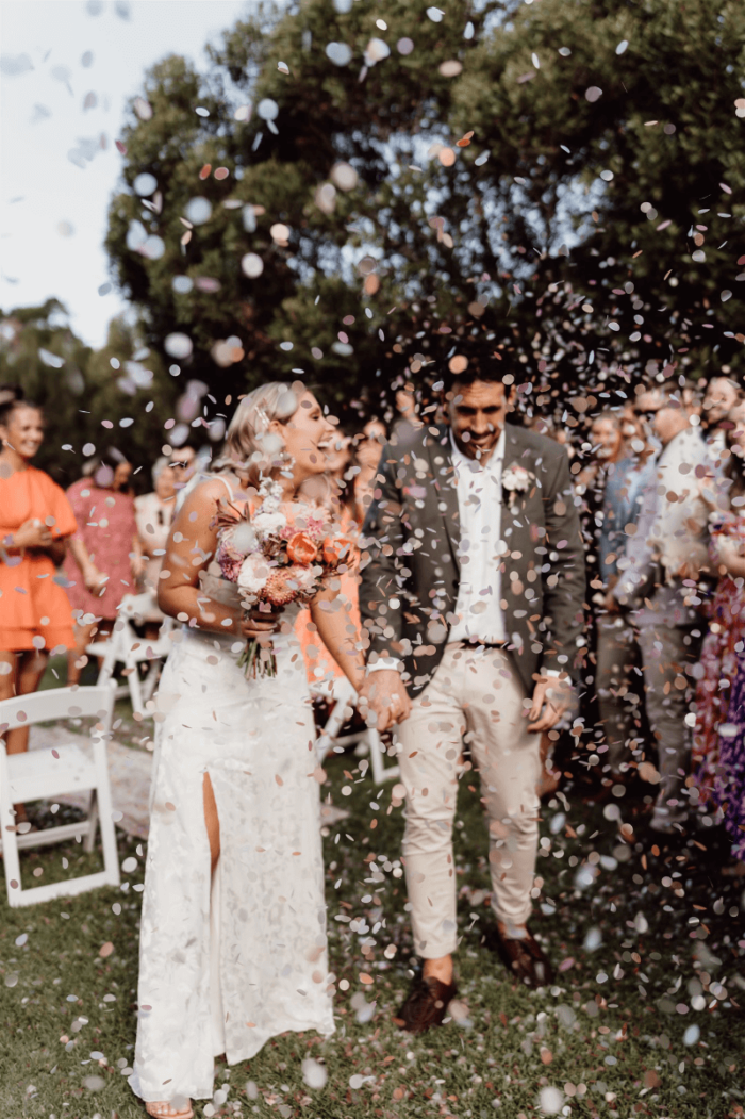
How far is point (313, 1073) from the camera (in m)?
2.60
